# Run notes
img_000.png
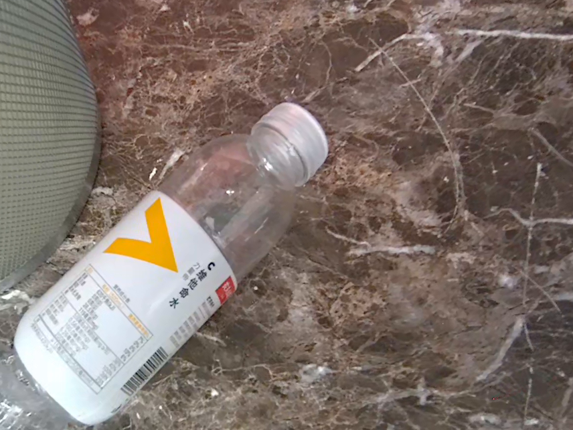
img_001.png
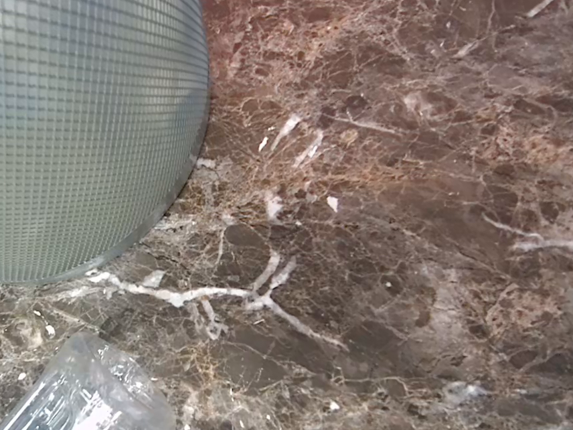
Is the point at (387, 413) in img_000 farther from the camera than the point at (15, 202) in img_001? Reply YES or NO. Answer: YES
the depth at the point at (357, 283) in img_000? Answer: 10.9 inches
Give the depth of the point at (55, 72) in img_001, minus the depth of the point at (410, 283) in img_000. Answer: -6.0 inches
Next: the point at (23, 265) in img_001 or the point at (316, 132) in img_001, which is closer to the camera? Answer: The point at (23, 265) in img_001
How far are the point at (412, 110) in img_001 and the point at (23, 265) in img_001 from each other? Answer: 8.6 inches
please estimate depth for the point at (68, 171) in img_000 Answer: 9.5 inches
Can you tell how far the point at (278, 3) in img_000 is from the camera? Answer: 13.5 inches
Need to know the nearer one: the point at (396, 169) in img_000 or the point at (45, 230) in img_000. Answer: The point at (45, 230) in img_000
